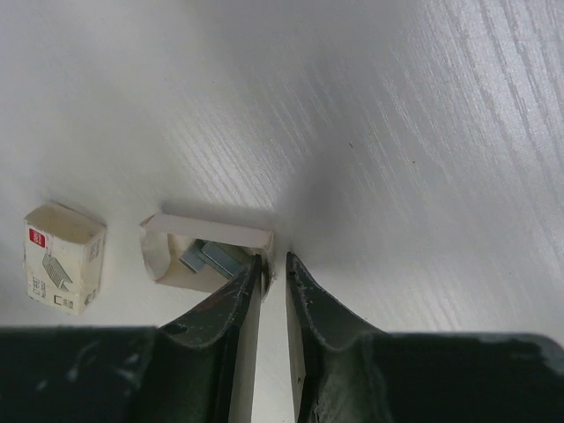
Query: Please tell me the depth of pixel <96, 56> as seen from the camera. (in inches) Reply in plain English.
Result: The distance from the camera to pixel <96, 56> is 4.9 in.
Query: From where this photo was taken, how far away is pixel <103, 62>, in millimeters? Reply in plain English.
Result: From the viewpoint of this photo, pixel <103, 62> is 125 mm away.
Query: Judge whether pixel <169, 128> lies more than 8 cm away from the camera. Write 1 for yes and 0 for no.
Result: 1
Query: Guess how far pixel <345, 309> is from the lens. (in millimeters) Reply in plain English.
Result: From the viewpoint of this photo, pixel <345, 309> is 88 mm away.
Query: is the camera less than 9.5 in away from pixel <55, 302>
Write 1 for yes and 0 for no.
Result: 1
